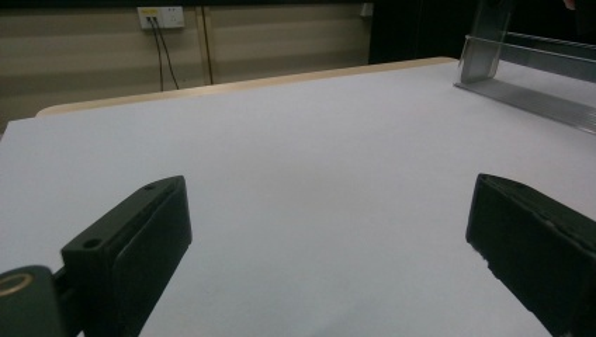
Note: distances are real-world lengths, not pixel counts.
Q1. I'd like to know the distance between pixel 149,28 and pixel 34,59.
A1. about 0.42 metres

Q2. Quick check: how far is pixel 449,52 from pixel 246,47?
A2. about 0.93 metres

Q3. Depth reading at pixel 246,47?
A3. about 1.49 metres

Q4. please estimate depth for pixel 308,193
A4. about 0.24 metres

Q5. From this vantage point, how far off is pixel 34,59?
A5. about 1.11 metres

Q6. From where this photo was taken, how far away is pixel 76,101?
A6. about 1.23 metres

Q7. Checking: how far is pixel 449,52 from my camera right now?
A7. about 1.34 metres

